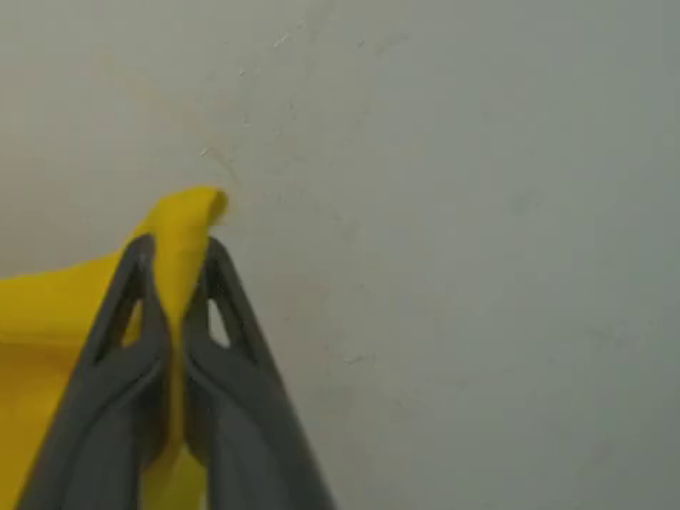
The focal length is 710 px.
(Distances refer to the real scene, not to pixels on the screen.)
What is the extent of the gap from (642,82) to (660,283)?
0.11m

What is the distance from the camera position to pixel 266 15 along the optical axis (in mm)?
278

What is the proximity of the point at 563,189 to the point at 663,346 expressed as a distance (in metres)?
0.12

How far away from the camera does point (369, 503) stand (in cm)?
44.8

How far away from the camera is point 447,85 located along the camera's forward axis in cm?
31.4

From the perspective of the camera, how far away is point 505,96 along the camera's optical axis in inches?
12.73

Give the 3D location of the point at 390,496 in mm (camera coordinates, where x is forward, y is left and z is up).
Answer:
(449, -26, -140)

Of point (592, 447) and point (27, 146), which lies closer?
point (27, 146)

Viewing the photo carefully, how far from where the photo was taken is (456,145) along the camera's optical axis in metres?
0.33

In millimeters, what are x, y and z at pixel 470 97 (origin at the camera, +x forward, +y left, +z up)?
(319, -56, 69)

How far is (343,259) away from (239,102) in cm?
9.6

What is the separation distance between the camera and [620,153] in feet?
1.16

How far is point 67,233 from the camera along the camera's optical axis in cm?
30.5

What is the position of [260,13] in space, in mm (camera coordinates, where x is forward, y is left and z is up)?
(277, 31, 97)

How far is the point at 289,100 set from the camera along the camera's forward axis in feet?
0.98

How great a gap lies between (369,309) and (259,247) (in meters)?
0.07

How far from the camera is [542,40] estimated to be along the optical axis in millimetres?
313

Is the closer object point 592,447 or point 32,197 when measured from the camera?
point 32,197

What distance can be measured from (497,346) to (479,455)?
79 millimetres

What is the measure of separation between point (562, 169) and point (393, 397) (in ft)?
0.48
